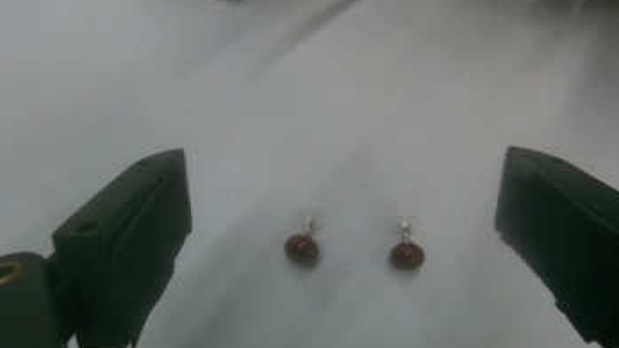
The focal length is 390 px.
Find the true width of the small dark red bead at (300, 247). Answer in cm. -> 1.1 cm
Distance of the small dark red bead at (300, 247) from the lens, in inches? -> 5.0 in
